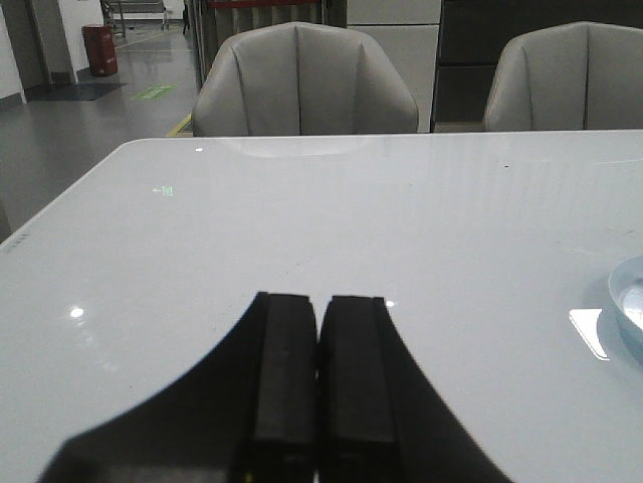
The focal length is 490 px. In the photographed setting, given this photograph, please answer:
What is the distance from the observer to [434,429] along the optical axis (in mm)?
73

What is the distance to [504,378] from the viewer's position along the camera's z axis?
1.130 feet

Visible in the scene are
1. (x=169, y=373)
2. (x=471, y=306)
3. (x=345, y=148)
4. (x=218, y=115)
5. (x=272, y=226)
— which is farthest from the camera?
(x=218, y=115)

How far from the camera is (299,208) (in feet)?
2.022

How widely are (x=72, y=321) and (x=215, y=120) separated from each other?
0.710 meters

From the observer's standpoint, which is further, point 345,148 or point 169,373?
point 345,148

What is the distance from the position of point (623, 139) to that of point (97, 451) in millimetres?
981

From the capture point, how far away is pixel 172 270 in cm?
48.5

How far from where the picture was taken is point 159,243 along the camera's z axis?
53.8cm

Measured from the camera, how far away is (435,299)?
43.1 centimetres

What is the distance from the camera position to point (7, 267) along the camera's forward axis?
496mm

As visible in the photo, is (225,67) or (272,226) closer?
(272,226)

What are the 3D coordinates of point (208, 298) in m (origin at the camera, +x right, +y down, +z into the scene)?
(-0.101, 0.070, 0.439)

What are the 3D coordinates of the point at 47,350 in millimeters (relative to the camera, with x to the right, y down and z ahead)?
(-210, 100, 379)

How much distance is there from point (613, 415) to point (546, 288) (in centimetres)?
14.5

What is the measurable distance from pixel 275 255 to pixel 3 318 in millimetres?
242

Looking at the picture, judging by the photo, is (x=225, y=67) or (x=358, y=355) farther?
(x=225, y=67)

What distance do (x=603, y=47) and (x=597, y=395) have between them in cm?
96.0

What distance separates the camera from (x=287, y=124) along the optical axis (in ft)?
3.823

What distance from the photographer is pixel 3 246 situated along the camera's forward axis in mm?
536

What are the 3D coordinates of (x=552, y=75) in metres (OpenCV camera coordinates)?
(0.486, -0.302, 1.050)

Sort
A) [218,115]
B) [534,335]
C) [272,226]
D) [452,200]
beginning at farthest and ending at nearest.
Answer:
[218,115] → [452,200] → [272,226] → [534,335]

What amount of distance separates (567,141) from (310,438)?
0.900 m
